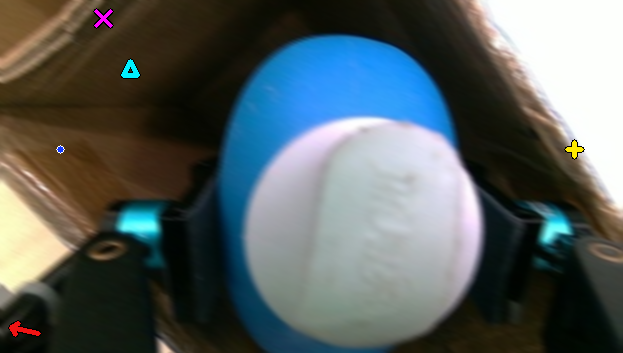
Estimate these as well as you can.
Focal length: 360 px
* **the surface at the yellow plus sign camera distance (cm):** 7.2
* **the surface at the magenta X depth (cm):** 7.7
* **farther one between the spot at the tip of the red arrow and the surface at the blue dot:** surface at the blue dot
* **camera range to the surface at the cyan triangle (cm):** 11.7
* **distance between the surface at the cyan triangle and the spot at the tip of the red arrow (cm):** 8.5
